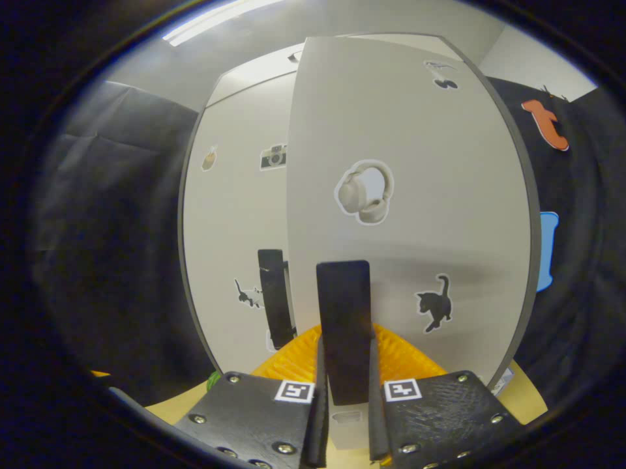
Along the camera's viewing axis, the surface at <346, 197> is 16 centimetres out.
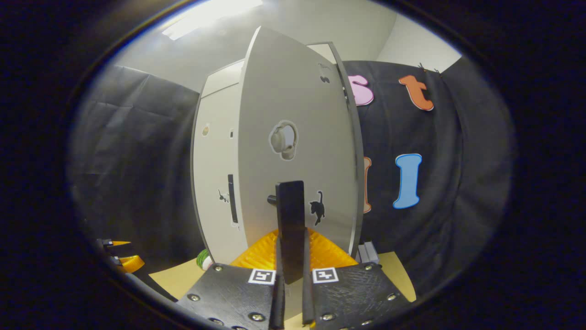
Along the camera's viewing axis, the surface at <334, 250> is 10 centimetres out.
